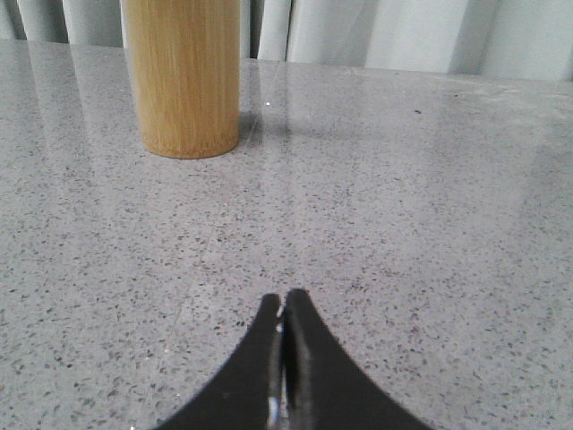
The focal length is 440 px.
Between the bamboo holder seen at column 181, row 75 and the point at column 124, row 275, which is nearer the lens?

the point at column 124, row 275

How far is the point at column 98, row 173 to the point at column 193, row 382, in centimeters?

19.5cm

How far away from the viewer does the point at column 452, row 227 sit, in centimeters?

27.6cm

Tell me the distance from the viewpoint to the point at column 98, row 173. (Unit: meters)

0.313m

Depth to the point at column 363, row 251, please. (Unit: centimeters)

24.9cm

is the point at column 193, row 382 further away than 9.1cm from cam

yes

